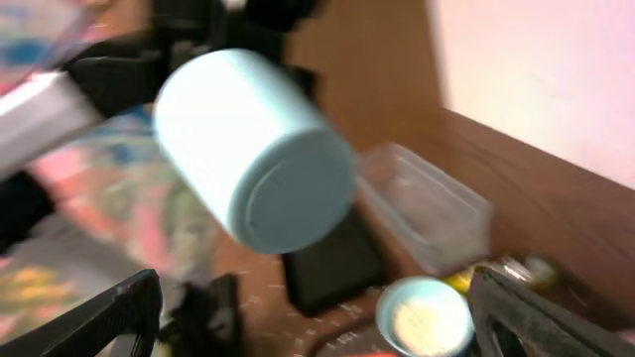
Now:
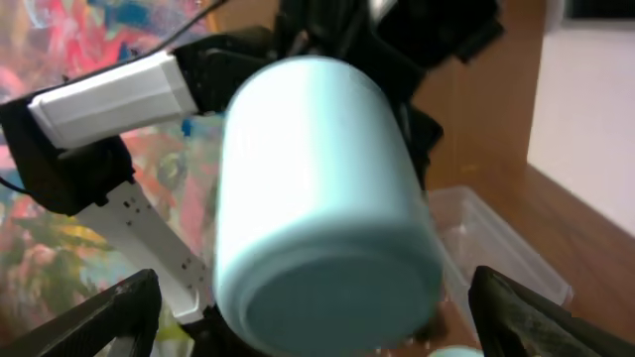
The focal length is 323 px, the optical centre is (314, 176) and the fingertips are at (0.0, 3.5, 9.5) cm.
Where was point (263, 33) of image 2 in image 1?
[137, 36]
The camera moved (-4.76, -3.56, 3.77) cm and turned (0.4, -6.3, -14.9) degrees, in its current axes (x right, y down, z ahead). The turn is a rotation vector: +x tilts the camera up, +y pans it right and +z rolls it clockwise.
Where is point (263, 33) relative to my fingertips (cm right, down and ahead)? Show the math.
Match in image 1: (137, 36)
Lens distortion: small
Corrected for the turn = (137, 36) rotated by (-0.4, 6.3, 14.9) degrees = (220, 11)
Disparity in x = 220 − 263 = -43 px
Pixels from centre = 220 − 314 = -94 px
Depth = (focal length × move right − pixels from centre × move ahead) / disparity = (323 × (-4.76) − (-94) × 3.77) / (-43) = (-1537.48 − (-354.38)) / (-43) = -1183.1 / (-43) = 27.5 cm
Right of the camera = (x − centre x) × depth / focal length = (263 − 314) × 27.5 / 323 = -4.3 cm
Down from the camera = (y − centre y) × depth / focal length = (33 − 176) × 27.5 / 323 = -12.2 cm
From the fingertips = (right, down, depth) − fingertips = (-4.3, -12.2, 27.5) − (0.0, 3.5, 9.5) = (-4.3, -15.7, 18.0) cm
Between the fingers? no
